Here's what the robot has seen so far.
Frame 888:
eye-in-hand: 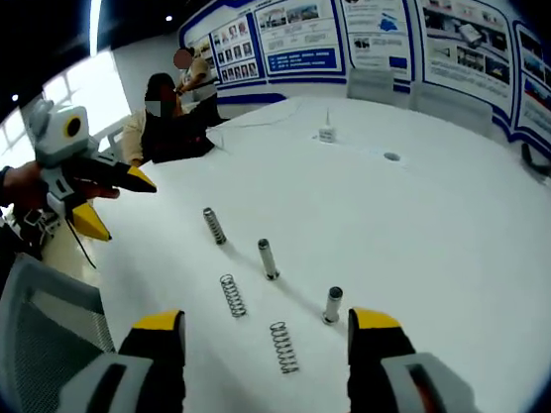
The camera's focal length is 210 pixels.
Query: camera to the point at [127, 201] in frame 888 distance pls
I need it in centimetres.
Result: 44.4 cm.
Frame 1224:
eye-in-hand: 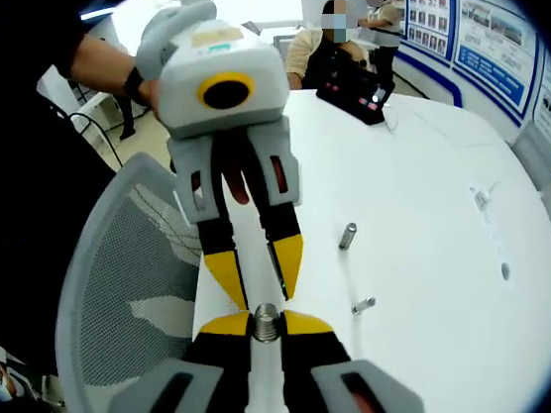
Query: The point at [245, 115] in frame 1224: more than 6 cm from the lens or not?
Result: Yes.
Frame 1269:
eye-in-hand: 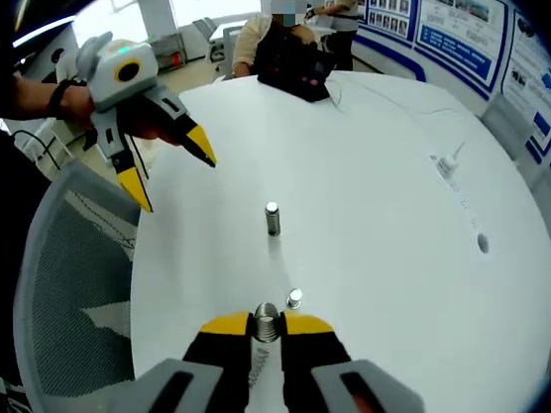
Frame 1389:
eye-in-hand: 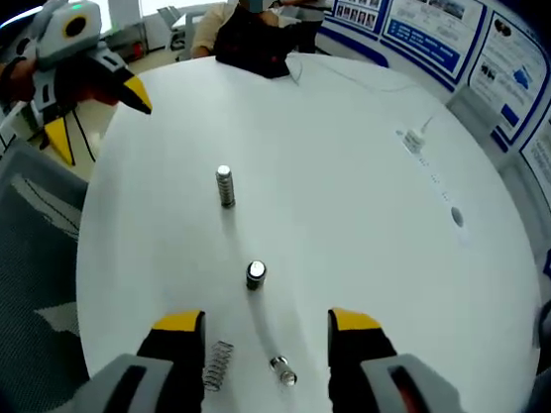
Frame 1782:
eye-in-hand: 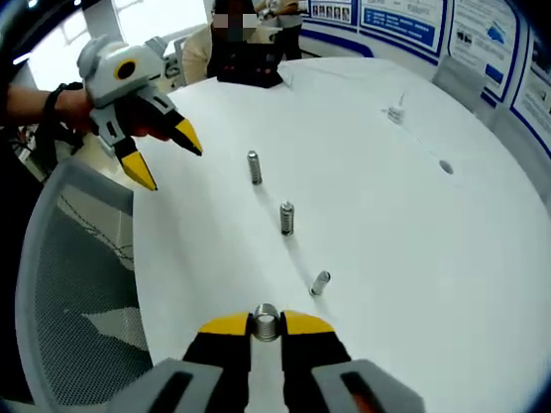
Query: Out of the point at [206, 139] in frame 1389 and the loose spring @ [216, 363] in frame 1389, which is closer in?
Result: The loose spring @ [216, 363] in frame 1389.
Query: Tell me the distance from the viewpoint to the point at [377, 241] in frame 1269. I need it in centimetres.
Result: 26.0 cm.
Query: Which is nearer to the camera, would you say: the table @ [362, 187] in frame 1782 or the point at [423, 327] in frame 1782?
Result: The point at [423, 327] in frame 1782.
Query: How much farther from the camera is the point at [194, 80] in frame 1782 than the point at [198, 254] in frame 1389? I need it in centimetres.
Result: 62.1 cm.
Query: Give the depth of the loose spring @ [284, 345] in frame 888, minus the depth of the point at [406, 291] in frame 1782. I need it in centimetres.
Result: -4.4 cm.
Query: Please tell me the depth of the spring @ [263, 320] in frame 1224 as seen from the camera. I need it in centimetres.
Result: 10.0 cm.
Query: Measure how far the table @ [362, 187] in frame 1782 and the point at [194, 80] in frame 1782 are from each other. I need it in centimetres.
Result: 94.3 cm.
